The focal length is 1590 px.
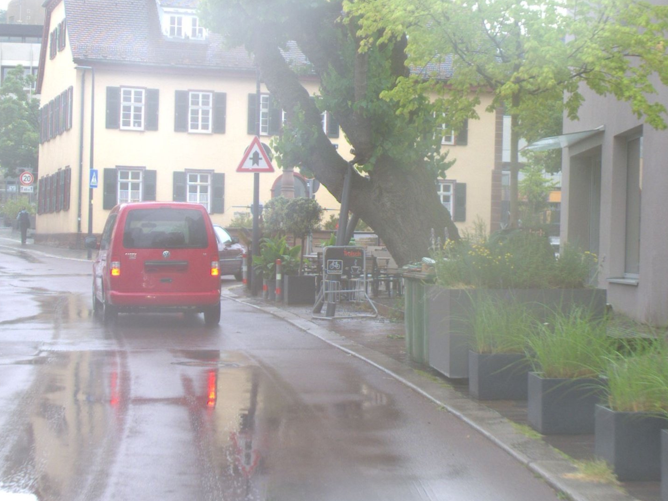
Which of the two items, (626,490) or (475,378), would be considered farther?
(475,378)

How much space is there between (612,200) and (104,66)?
32705mm

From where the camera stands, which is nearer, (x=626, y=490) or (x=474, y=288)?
(x=626, y=490)

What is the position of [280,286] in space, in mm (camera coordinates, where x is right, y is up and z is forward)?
(-1016, -669, 30111)

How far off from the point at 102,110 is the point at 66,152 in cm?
687

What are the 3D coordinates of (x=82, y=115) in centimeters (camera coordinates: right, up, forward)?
(-981, 524, 6196)

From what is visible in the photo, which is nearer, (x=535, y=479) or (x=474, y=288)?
(x=535, y=479)

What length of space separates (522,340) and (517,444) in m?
2.95

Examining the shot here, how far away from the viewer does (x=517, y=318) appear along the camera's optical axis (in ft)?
45.4

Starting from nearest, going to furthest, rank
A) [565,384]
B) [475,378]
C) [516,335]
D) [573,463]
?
1. [573,463]
2. [565,384]
3. [516,335]
4. [475,378]

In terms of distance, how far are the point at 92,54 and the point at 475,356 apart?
4636 centimetres

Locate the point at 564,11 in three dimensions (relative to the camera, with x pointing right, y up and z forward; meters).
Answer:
(2.20, 2.26, 15.22)

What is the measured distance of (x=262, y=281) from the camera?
3281 centimetres

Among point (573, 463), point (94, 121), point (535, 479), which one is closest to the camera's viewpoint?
point (535, 479)

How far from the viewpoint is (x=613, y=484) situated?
30.2ft

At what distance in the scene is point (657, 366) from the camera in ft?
30.8

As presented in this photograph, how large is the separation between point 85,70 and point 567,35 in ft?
152

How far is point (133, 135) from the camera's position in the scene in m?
60.4

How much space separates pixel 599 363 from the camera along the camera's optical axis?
11.5 metres

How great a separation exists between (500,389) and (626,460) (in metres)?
4.46

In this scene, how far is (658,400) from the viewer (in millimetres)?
9339

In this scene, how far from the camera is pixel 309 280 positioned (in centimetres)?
2846

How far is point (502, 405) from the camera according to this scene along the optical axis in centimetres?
1328
